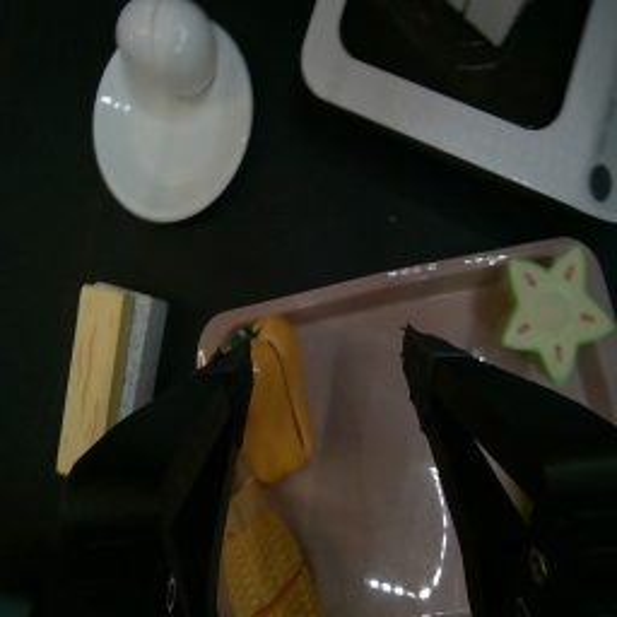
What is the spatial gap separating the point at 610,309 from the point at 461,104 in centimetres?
10.9

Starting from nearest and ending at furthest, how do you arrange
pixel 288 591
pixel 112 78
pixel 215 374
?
pixel 215 374
pixel 288 591
pixel 112 78

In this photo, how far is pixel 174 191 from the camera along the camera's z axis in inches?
9.06

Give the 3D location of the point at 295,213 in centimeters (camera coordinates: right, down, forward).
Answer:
(-0.8, -4.3, 22.7)

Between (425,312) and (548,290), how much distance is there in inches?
2.34

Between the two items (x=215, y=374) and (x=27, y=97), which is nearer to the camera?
(x=215, y=374)

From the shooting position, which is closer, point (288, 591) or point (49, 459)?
point (288, 591)

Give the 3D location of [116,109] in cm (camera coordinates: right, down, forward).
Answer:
(-12.0, -9.4, 23.6)

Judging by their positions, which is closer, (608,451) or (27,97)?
(608,451)

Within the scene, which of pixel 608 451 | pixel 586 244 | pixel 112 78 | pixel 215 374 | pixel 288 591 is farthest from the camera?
pixel 112 78

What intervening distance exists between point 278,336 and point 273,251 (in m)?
0.056

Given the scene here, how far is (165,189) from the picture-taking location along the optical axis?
0.231 metres

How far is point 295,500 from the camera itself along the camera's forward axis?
209mm

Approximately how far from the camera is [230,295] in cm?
22.7

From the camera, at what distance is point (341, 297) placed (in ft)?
0.679

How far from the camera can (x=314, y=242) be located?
22.4 centimetres

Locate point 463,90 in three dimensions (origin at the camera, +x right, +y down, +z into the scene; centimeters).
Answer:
(7.8, -8.2, 18.8)

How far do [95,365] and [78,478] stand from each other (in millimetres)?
144

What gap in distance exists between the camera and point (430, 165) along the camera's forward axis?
220mm

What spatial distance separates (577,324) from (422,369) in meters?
0.097

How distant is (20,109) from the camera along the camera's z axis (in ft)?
0.850

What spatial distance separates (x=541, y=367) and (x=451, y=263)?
5.7 cm

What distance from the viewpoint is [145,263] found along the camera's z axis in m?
0.235
